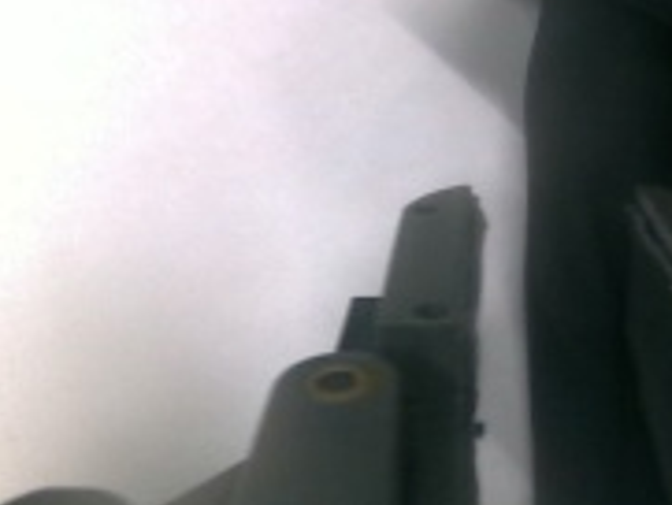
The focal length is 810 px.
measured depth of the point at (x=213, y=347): 4.7 inches.
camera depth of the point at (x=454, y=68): 4.9 inches.
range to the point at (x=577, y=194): 4.1 inches.
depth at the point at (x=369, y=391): 2.7 inches.
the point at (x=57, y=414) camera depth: 4.6 inches.
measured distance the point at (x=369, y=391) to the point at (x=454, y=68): 2.8 inches.
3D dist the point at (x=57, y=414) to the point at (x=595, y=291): 2.9 inches.
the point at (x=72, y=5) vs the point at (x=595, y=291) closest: The point at (x=595, y=291).
